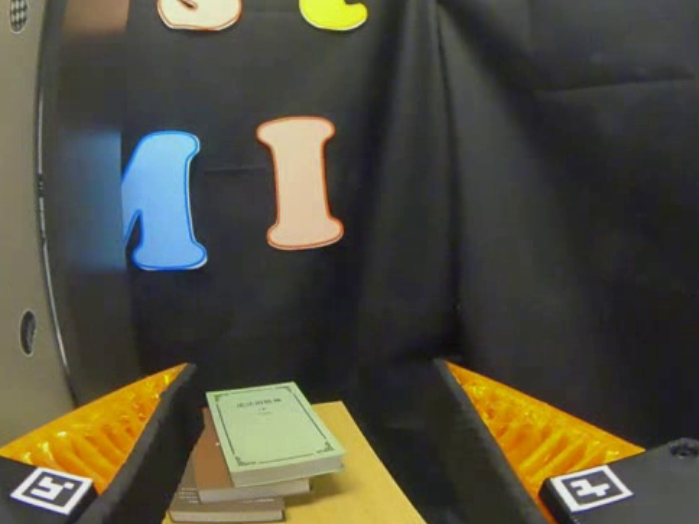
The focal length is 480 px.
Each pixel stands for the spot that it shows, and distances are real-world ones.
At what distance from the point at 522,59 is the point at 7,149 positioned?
2.570ft

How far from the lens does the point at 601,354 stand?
0.67 m

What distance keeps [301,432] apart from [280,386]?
155mm

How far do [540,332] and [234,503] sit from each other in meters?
0.57

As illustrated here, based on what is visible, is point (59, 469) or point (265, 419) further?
point (265, 419)

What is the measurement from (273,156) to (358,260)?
0.28 meters

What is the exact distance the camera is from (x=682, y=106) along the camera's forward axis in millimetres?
518

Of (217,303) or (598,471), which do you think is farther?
(217,303)

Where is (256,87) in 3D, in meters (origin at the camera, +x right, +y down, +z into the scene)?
(-0.176, -0.372, 0.800)

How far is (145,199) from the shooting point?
0.75 meters

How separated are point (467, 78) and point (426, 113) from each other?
11.7 cm

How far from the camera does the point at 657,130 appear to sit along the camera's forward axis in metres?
0.56

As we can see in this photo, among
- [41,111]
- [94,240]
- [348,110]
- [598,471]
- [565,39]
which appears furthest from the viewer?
[348,110]

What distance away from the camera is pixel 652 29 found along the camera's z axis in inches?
20.35

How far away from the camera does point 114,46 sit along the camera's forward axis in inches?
18.60

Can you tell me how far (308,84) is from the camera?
831 mm

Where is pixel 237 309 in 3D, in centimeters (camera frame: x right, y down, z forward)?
(-21.0, 10.8, 86.0)

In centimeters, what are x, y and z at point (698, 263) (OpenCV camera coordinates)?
(51.2, 3.2, 54.1)

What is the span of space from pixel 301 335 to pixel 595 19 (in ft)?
2.80

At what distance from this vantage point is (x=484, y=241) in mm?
821

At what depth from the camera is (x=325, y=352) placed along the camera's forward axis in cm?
93.2

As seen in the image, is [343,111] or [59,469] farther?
[343,111]

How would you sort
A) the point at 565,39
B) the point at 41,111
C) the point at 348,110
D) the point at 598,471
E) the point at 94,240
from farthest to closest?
the point at 348,110
the point at 565,39
the point at 94,240
the point at 41,111
the point at 598,471
